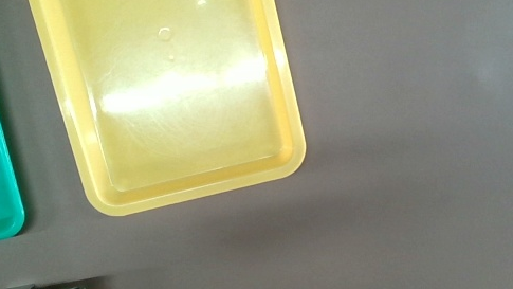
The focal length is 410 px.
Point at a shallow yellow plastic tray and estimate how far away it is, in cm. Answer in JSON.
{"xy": [152, 0], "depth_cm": 48.1}
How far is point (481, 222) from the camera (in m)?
0.548
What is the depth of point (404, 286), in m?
0.550
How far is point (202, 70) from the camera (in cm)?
49.5
